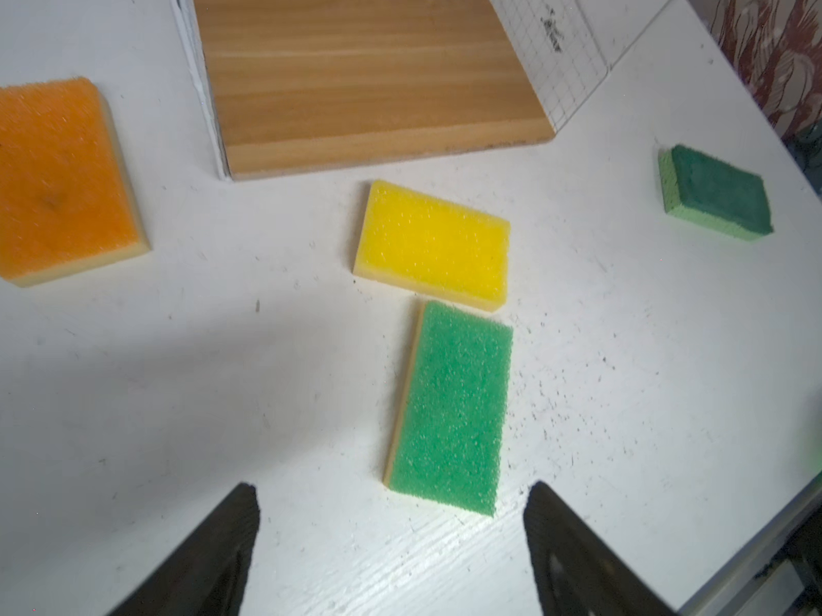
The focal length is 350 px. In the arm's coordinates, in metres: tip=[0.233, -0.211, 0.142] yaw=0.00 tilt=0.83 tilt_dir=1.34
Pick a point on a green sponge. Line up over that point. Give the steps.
Green sponge: at (444, 458)
Where the gripper would land: (333, 462)
Error right in the picture ≈ 0.065 m
Error up in the picture ≈ 0.002 m
Picture right, in the arm's axes = (cos(yaw), sin(yaw)) = (cos(0.00), sin(0.00)) = (1.000, 0.000)
Picture up, in the arm's axes = (-sin(yaw), cos(yaw)) = (0.000, 1.000)
Move = error right * picture right + error up * picture up = 0.065 * (1.000, 0.000) + 0.002 * (0.000, 1.000) = (0.065, 0.002) m
Goal = tip + move = (0.233, -0.211) + (0.065, 0.002) = (0.298, -0.209) m
Distance to move = sqrt(0.065^2 + 0.002^2) = 0.065 m
Already lined up (within 0.02 m)? 0.065 >= 0.02, so no
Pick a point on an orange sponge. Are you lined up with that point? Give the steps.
Orange sponge: at (57, 201)
Where the gripper would land: (333, 462)
Error right in the picture ≈ -0.169 m
Error up in the picture ≈ 0.137 m
Picture right, in the arm's axes = (cos(yaw), sin(yaw)) = (cos(0.00), sin(0.00)) = (1.000, 0.000)
Picture up, in the arm's axes = (-sin(yaw), cos(yaw)) = (0.000, 1.000)
Move = error right * picture right + error up * picture up = -0.169 * (1.000, 0.000) + 0.137 * (0.000, 1.000) = (-0.169, 0.137) m
Goal = tip + move = (0.233, -0.211) + (-0.169, 0.137) = (0.064, -0.074) m
Distance to move = sqrt((-0.169)^2 + 0.137^2) = 0.218 m
Lined up (within 0.02 m)? 0.218 >= 0.02, so no
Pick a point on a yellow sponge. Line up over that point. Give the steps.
Yellow sponge: at (433, 247)
Where the gripper would land: (333, 462)
Error right in the picture ≈ 0.065 m
Error up in the picture ≈ 0.137 m
Picture right, in the arm's axes = (cos(yaw), sin(yaw)) = (cos(0.00), sin(0.00)) = (1.000, 0.000)
Picture up, in the arm's axes = (-sin(yaw), cos(yaw)) = (0.000, 1.000)
Move = error right * picture right + error up * picture up = 0.065 * (1.000, 0.000) + 0.137 * (0.000, 1.000) = (0.065, 0.137) m
Goal = tip + move = (0.233, -0.211) + (0.065, 0.137) = (0.298, -0.074) m
Distance to move = sqrt(0.065^2 + 0.137^2) = 0.152 m
Already lined up (within 0.02 m)? 0.152 >= 0.02, so no
